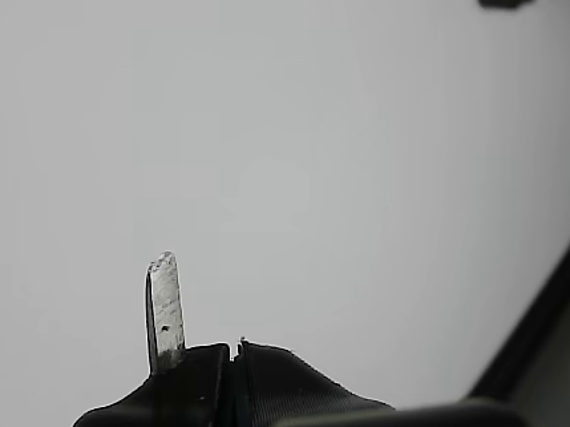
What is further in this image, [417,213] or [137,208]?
[417,213]

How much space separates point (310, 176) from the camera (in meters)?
0.411

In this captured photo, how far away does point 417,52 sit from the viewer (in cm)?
47.1

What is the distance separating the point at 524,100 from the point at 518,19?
0.191ft

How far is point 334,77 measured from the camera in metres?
0.412

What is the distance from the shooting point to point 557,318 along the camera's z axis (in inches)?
28.74

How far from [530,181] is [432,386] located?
0.173 meters

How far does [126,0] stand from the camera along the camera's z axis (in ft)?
0.991

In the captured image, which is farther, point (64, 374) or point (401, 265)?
point (401, 265)

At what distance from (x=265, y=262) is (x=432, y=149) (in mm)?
152

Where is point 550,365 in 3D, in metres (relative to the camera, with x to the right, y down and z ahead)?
(0.218, 0.126, 0.722)

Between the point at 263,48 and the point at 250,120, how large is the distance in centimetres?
3.0

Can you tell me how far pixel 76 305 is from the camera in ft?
1.011

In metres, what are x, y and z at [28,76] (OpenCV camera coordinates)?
(-0.080, -0.042, 0.274)

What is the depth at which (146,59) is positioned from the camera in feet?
1.034

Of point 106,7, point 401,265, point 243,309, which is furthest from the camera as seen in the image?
point 401,265

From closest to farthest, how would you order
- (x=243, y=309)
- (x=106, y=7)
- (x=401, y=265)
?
(x=106, y=7), (x=243, y=309), (x=401, y=265)

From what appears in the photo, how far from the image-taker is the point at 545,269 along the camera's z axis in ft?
2.301

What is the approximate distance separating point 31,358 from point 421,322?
0.291 metres

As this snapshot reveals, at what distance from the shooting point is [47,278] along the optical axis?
295mm

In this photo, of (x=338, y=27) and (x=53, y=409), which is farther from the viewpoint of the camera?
(x=338, y=27)

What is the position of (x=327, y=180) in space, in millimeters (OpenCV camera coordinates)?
(19, -15, 422)

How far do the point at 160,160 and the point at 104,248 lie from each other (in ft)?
0.128
